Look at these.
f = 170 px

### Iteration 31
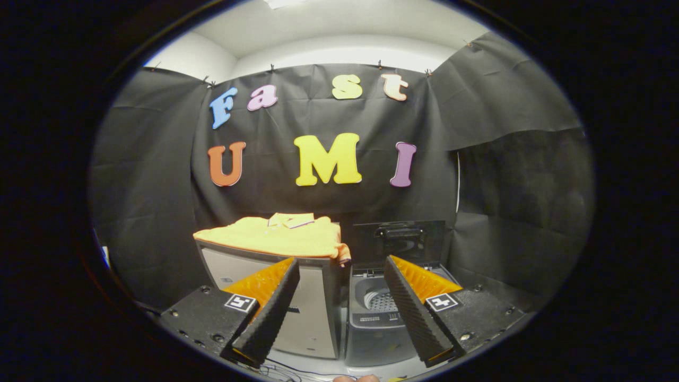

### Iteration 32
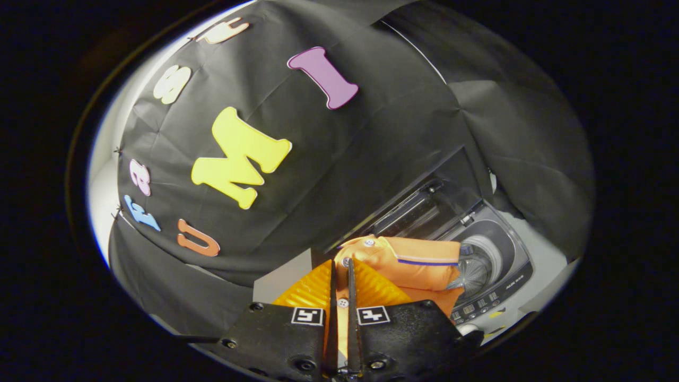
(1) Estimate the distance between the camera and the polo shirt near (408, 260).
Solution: 5.4 inches
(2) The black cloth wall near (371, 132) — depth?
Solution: 24.8 inches
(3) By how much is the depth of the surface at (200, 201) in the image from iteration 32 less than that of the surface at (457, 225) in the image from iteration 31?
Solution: 12.8 inches
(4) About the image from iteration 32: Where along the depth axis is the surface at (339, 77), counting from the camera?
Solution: 17.5 inches
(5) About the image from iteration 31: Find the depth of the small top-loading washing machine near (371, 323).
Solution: 13.8 inches
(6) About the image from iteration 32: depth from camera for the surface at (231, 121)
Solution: 16.5 inches
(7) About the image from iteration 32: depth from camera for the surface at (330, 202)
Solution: 29.7 inches
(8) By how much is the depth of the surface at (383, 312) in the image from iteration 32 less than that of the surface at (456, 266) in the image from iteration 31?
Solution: 28.8 inches
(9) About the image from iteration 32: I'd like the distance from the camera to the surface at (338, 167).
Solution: 26.6 inches
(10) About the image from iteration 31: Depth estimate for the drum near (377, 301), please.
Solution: 23.3 inches
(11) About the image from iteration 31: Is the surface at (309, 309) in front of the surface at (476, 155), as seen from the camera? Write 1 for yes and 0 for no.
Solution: 1
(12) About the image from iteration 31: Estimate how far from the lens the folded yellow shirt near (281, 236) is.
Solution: 17.8 inches
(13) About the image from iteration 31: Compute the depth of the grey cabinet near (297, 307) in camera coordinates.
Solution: 14.7 inches
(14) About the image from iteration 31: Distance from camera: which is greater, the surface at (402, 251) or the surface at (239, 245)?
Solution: The surface at (402, 251)
